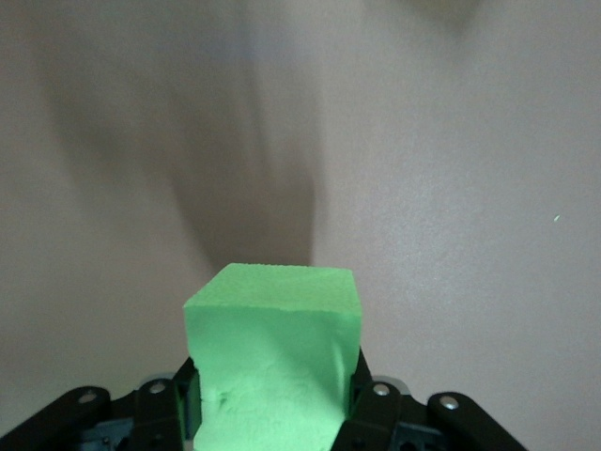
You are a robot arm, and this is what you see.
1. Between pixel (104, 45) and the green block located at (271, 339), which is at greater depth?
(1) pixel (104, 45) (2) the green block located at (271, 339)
(1) pixel (104, 45)
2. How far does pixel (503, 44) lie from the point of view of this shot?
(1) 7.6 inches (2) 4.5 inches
(1) 7.6 inches
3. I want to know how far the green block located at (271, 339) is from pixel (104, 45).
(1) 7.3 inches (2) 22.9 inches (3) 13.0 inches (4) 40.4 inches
(1) 7.3 inches
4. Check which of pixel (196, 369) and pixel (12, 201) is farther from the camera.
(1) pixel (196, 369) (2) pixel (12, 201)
(2) pixel (12, 201)
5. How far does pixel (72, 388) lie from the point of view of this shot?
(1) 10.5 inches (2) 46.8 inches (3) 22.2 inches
(1) 10.5 inches
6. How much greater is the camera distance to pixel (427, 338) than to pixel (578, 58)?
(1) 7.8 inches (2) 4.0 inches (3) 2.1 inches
(3) 2.1 inches
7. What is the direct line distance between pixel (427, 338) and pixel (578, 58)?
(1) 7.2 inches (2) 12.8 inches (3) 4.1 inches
(1) 7.2 inches
